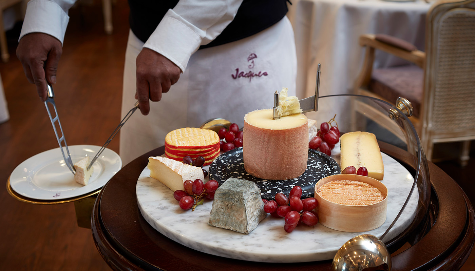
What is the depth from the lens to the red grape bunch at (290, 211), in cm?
67.1
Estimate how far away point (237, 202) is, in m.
0.656
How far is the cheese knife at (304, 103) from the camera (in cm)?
82.1
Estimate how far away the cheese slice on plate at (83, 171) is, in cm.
91.7
